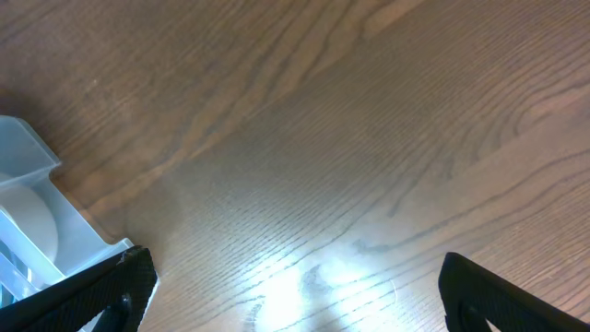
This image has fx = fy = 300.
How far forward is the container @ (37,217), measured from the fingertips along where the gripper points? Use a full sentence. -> For the fingertips to be even with the container @ (37,217), the arm must advance 0.171 m.
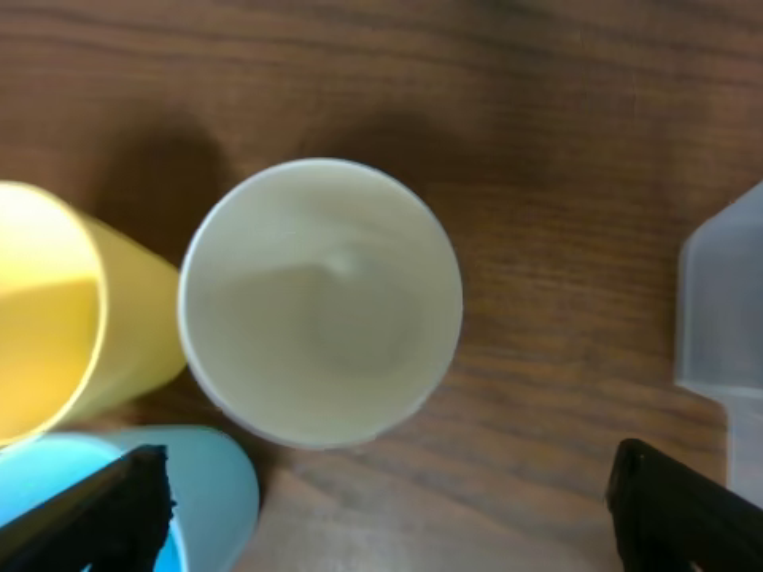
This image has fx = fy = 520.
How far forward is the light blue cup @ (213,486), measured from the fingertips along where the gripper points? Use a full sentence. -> For the fingertips to be even with the light blue cup @ (213,486), the arm must advance 0.051 m.
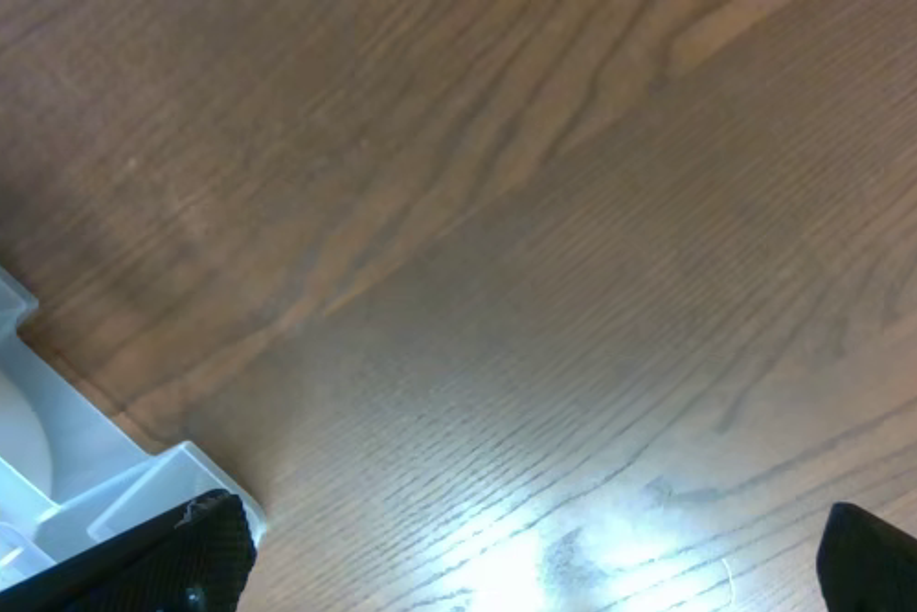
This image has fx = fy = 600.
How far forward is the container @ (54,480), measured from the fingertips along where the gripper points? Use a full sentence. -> For the fingertips to be even with the container @ (54,480), the arm must advance 0.182 m.
